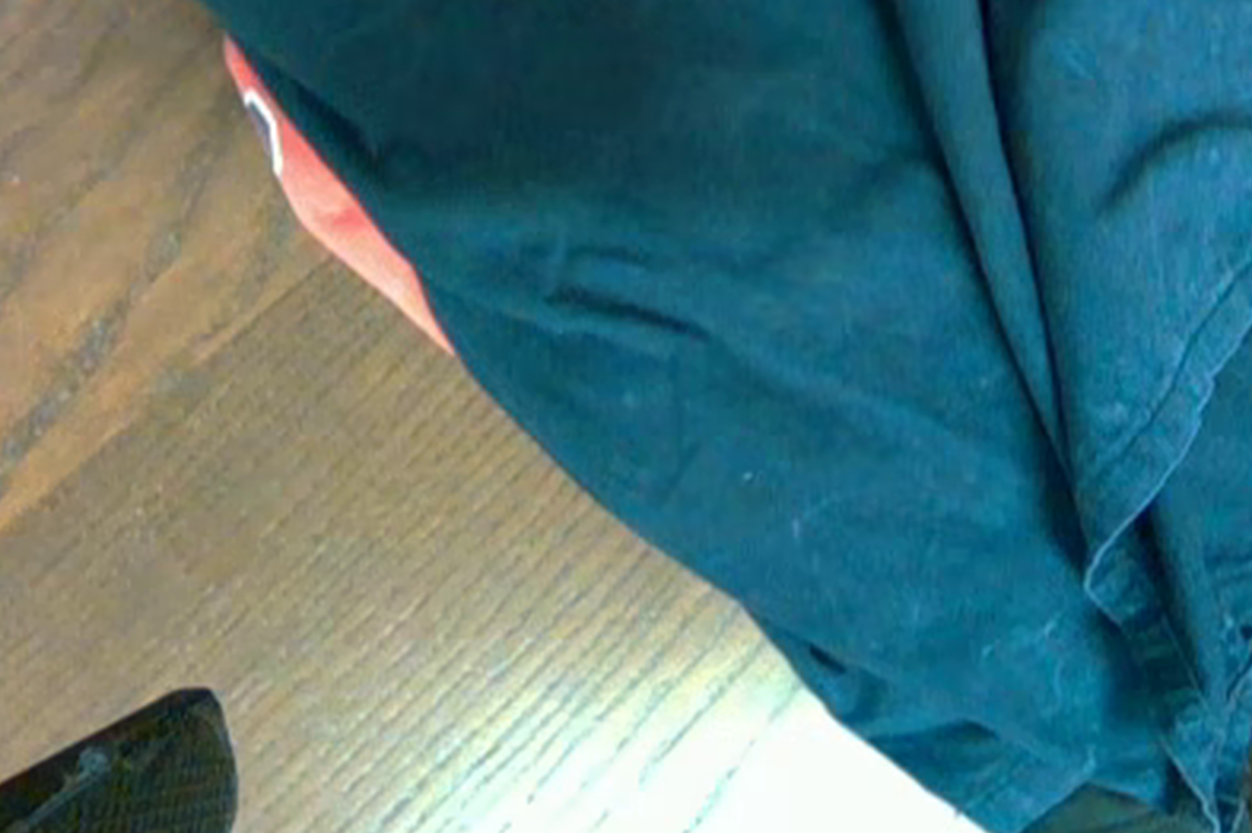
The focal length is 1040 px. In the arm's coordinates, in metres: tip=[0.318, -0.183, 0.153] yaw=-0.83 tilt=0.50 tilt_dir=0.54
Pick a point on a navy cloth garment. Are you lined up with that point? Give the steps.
Navy cloth garment: at (964, 173)
Where the gripper would land: (661, 574)
Offset right in the picture ≈ 0.060 m
Offset up in the picture ≈ 0.088 m
Picture right, in the arm's axes = (cos(yaw), sin(yaw)) = (cos(-0.83), sin(-0.83)) = (0.675, -0.738)
Picture up, in the arm's axes = (-sin(yaw), cos(yaw)) = (0.738, 0.675)
Move = offset right × picture right + offset up × picture up = 0.060 × (0.675, -0.738) + 0.088 × (0.738, 0.675) = (0.105, 0.015) m
Target = tip + move = (0.318, -0.183) + (0.105, 0.015) = (0.423, -0.168) m
Length of the move = √(0.105² + 0.015²) = 0.106 m
Lined up (within 0.02 m)? 0.106 ≥ 0.02, so no
